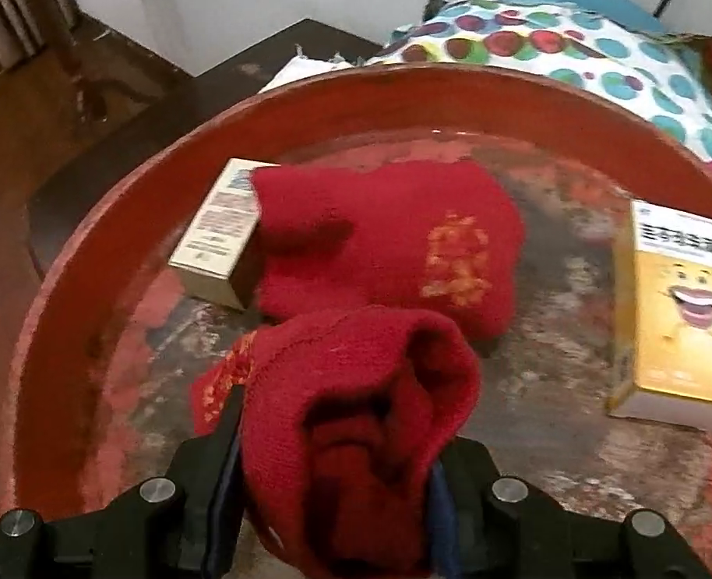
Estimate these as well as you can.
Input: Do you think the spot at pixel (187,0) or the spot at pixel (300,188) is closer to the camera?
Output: The spot at pixel (300,188).
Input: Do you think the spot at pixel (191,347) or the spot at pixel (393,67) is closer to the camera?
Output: The spot at pixel (191,347).
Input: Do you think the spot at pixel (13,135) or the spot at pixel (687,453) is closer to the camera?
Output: The spot at pixel (687,453).
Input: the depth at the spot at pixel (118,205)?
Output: 19.5cm.
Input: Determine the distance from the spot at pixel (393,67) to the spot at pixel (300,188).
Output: 10.8cm.
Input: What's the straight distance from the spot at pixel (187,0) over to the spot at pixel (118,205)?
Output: 98.4cm.
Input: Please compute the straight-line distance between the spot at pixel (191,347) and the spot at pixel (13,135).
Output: 186.0cm.
